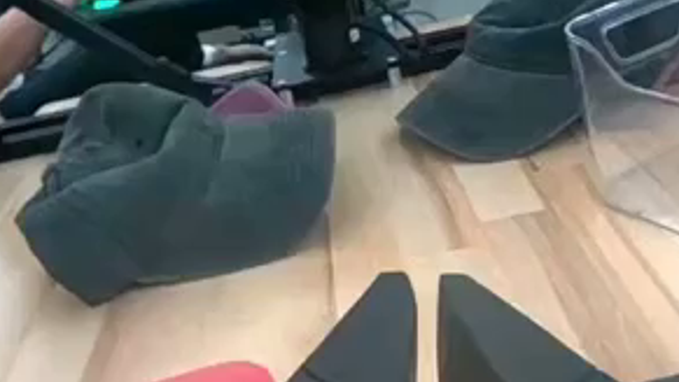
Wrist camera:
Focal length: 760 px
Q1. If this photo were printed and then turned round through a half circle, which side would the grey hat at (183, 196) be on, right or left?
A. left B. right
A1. B

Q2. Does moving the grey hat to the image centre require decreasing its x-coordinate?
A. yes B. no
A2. B

